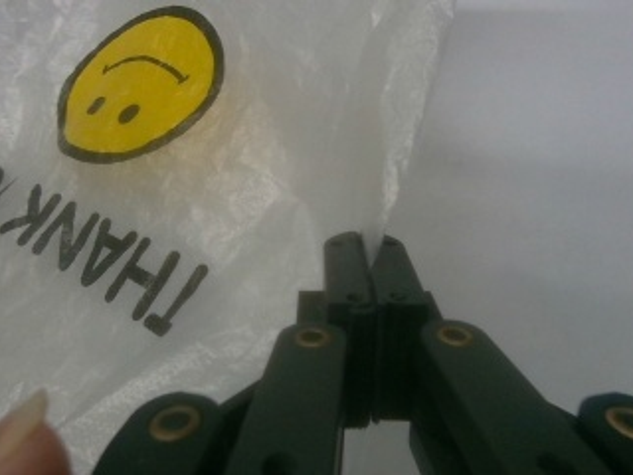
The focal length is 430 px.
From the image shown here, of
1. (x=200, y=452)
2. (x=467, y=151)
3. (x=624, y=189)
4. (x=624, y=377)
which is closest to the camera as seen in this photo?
(x=200, y=452)

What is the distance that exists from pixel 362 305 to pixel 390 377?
0.049 feet

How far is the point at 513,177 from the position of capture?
0.570 ft

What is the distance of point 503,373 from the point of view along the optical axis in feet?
0.201

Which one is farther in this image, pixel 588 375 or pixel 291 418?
pixel 588 375

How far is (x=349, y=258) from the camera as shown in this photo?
0.099m

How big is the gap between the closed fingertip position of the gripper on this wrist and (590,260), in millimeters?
95

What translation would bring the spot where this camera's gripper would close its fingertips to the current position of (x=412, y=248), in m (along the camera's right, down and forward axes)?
(0.027, -0.002, 0.057)

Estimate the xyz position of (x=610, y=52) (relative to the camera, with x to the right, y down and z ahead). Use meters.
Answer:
(0.135, -0.085, 0.194)

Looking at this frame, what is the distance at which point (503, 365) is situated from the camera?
6.3cm

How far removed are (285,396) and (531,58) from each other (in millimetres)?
210

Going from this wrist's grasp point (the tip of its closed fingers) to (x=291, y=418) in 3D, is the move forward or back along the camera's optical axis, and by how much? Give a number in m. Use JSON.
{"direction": "back", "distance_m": 0.059}

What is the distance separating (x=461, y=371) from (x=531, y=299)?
102 millimetres

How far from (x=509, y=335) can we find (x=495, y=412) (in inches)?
4.01

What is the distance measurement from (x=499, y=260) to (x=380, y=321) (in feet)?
0.317

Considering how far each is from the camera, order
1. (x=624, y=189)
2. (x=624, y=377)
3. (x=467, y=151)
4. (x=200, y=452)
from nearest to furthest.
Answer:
(x=200, y=452) → (x=624, y=377) → (x=624, y=189) → (x=467, y=151)

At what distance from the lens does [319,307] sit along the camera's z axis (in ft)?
0.280

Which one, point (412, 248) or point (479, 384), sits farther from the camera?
point (412, 248)

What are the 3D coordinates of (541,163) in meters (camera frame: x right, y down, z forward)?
(0.092, -0.030, 0.174)

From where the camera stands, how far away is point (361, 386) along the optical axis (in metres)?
0.080

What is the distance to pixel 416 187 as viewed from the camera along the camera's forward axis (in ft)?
0.598

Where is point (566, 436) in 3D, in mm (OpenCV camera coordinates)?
(29, 23, 49)

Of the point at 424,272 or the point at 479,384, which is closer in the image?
the point at 479,384

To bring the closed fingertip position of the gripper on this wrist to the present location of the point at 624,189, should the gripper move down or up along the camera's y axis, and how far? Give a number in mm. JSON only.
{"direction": "up", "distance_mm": 25}

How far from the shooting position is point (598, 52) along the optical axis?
0.195 metres

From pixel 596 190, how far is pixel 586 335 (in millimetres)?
58

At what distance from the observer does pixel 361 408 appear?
0.265 ft
